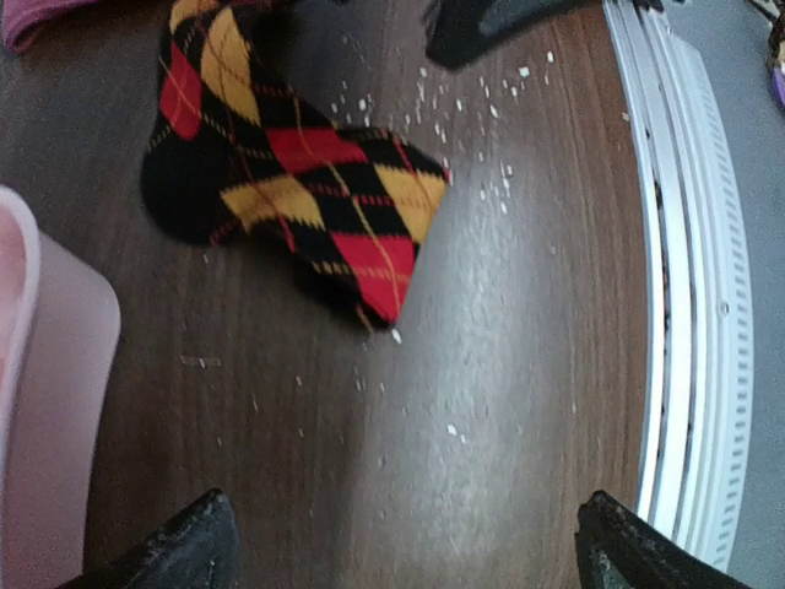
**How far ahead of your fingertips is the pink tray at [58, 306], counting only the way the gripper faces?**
around 6.6 centimeters

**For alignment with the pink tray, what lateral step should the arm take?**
left 15.9 centimeters

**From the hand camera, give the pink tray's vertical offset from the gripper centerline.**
up 2.8 centimeters

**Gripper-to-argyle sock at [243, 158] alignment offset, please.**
left 7.7 centimeters, up 7.8 centimeters

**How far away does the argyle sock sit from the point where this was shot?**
around 17.6 centimeters

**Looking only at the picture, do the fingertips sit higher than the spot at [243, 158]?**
no

